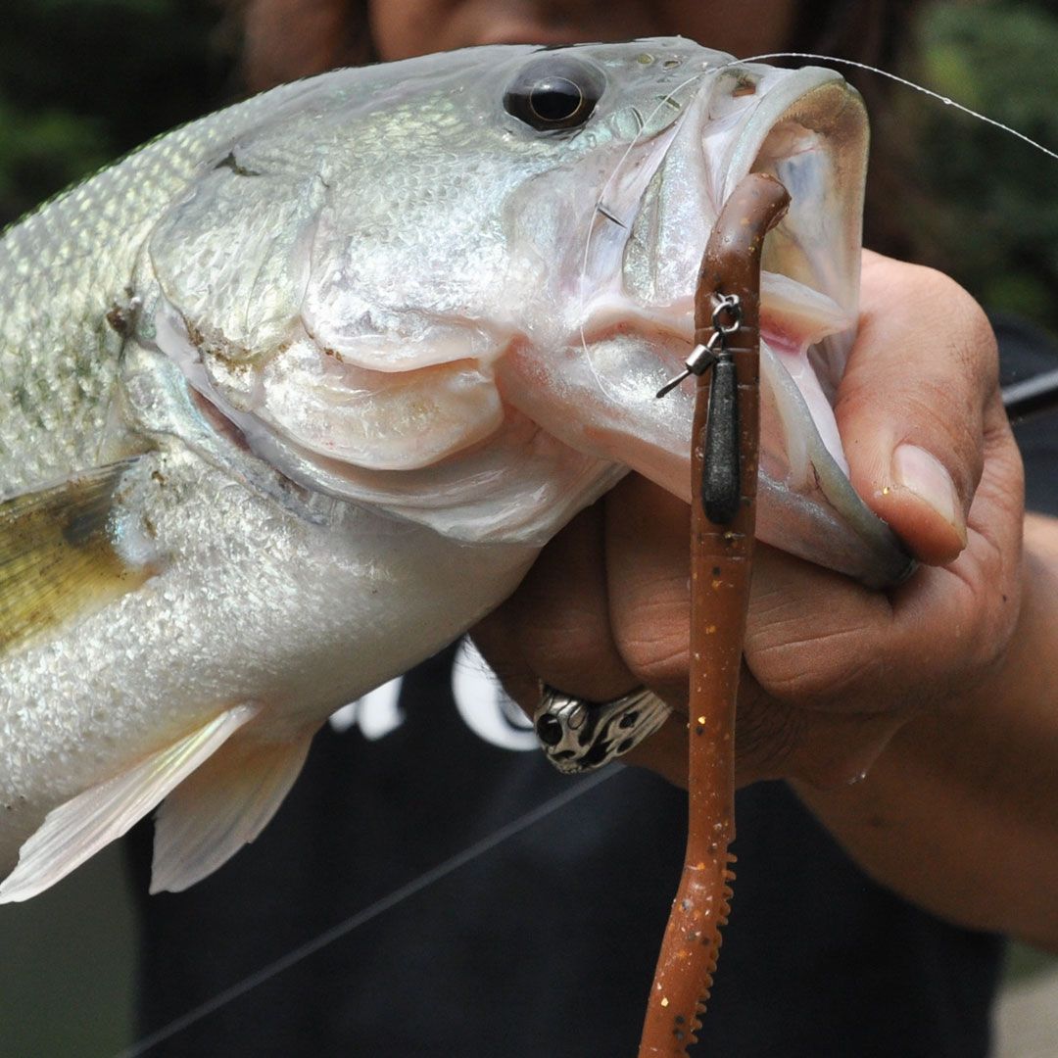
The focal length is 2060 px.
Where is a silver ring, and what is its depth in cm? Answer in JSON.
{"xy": [594, 727], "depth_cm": 36.2}
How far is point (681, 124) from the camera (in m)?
0.31
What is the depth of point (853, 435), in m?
0.32
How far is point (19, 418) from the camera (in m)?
0.38
